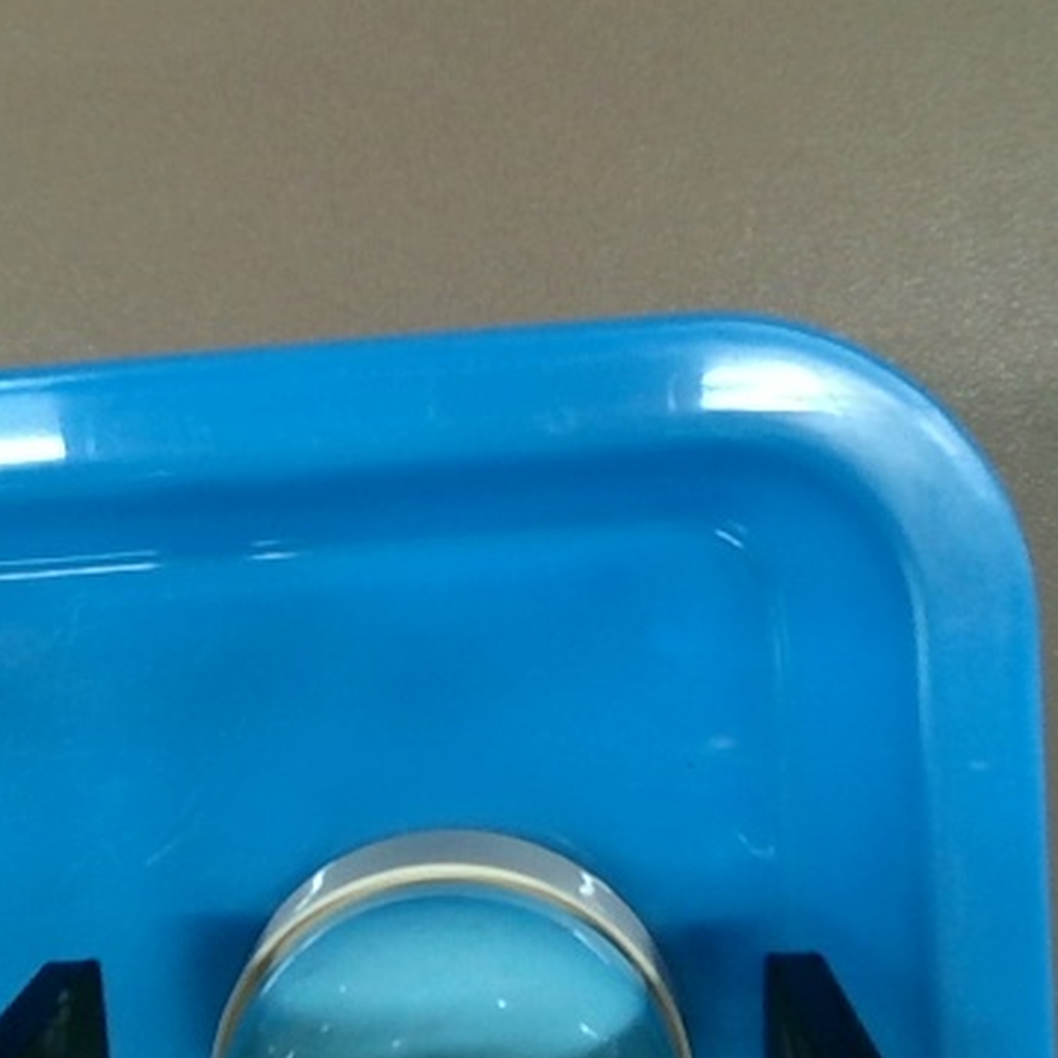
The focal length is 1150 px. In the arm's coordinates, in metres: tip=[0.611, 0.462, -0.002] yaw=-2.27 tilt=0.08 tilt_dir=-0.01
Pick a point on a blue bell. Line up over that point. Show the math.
Blue bell: pixel (450, 1047)
Spot straight below the gripper: (433, 979)
Offset right in the picture ≈ 0.005 m
Offset up in the picture ≈ 0.006 m (as if seen from straight overhead; perspective puts the point's pixel below the landing spot)
Picture right, in the arm's axes = (cos(yaw), sin(yaw)) = (cos(-2.27), sin(-2.27)) = (-0.644, -0.765)
Picture up, in the arm's axes = (-sin(yaw), cos(yaw)) = (0.765, -0.644)
Move = offset right × picture right + offset up × picture up = 0.005 × (-0.644, -0.765) + 0.006 × (0.765, -0.644) = (0.001, -0.008) m
Goal = tip + move = (0.611, 0.462) + (0.001, -0.008) = (0.612, 0.454) m
Distance to move = √(0.001² + (-0.008)²) = 0.008 m
Lined up to begin with (within 0.02 m)? 0.008 < 0.02, so yes
